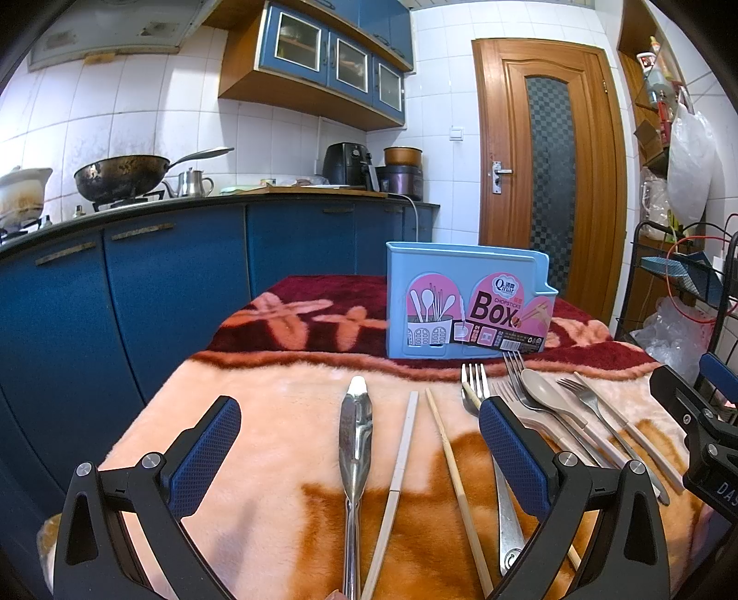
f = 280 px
Compare the spot at [141, 409] with the wooden chopstick at [455, 471]: which one is closer to the camera?
The wooden chopstick at [455, 471].
Compare the metal knife at [355, 439] with the spot at [147, 189]: which one is closer to the camera?
The metal knife at [355, 439].
Compare the spot at [204, 448] with the pale chopstick at [400, 455]: which one is closer to the camera?
The spot at [204, 448].
Compare the spot at [470, 171] with the spot at [324, 394]: which one is closer to the camera?
The spot at [324, 394].
How far is the spot at [264, 130] from me, looking through this camera?
110.9 cm.
Judging from the image, how far is the metal knife at [355, 439] from the wooden chopstick at [455, 471]?
6.4 cm.
